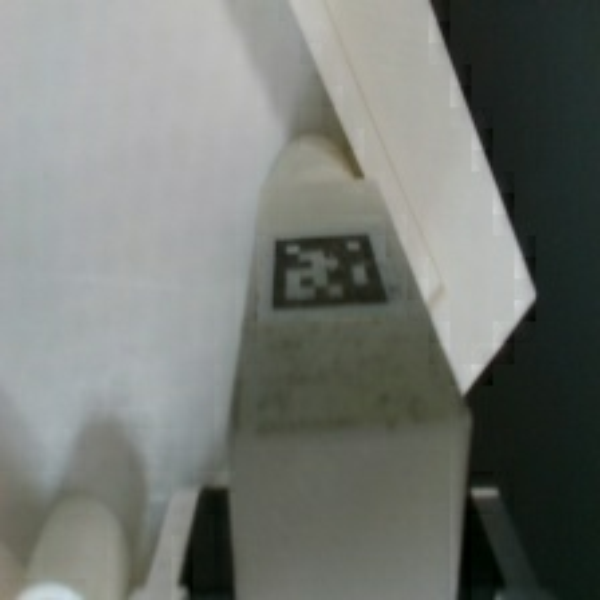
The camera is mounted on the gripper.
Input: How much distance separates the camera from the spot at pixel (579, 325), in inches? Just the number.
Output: 6.3
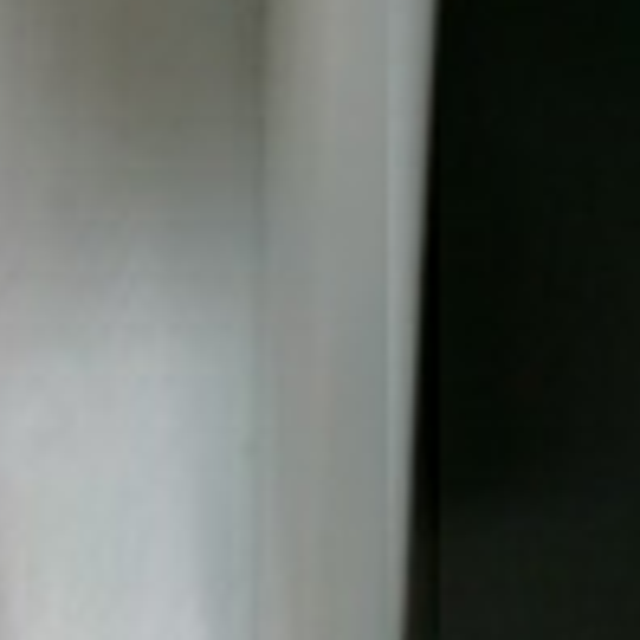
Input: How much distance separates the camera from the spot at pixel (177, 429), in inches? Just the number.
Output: 3.8
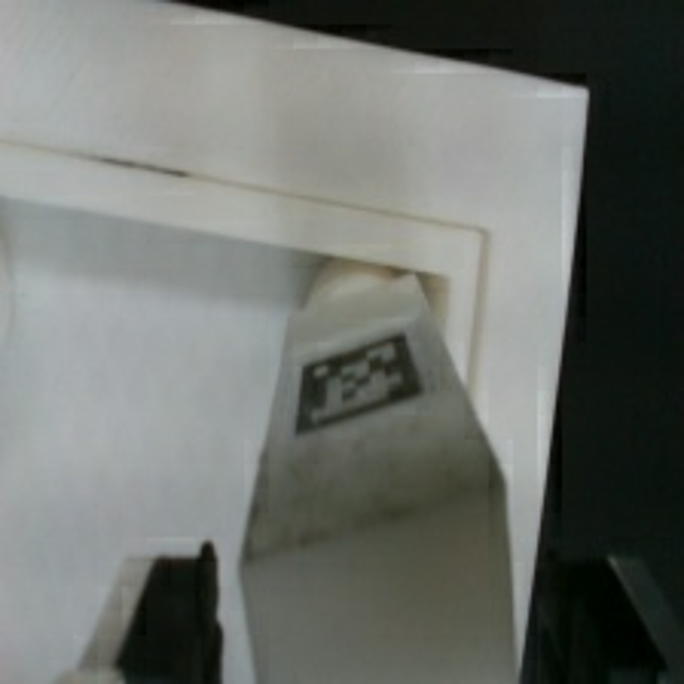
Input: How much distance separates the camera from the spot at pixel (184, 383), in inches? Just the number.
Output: 5.7
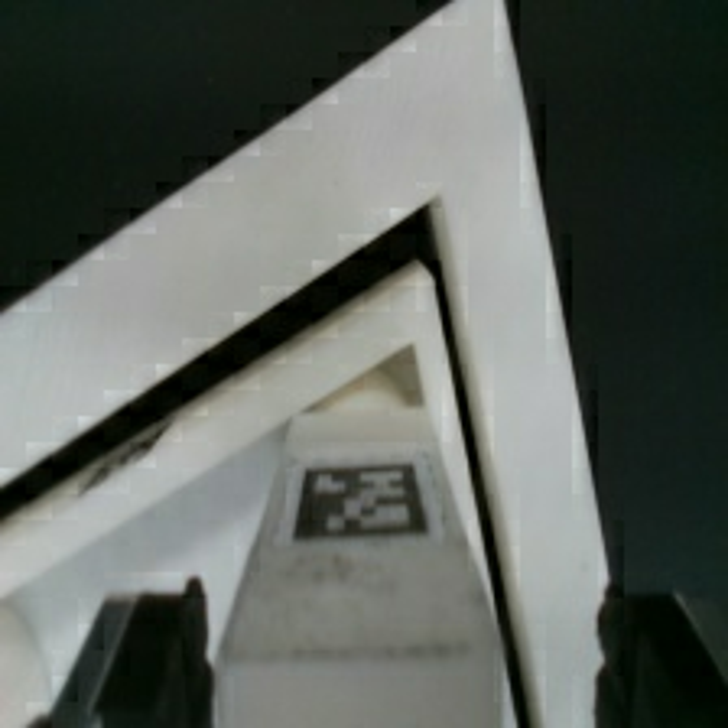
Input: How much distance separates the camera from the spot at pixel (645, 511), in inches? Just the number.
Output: 5.8
